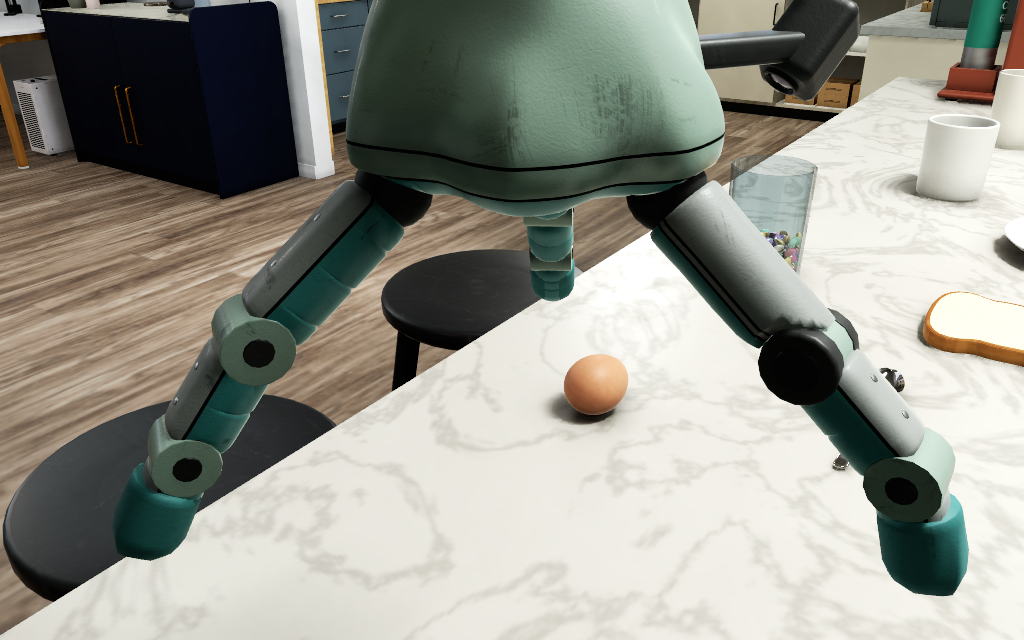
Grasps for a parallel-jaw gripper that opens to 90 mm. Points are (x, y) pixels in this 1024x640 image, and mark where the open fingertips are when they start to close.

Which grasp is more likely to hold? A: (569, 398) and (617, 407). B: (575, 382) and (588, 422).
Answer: B

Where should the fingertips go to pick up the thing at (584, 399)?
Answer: [[550, 402], [639, 391]]

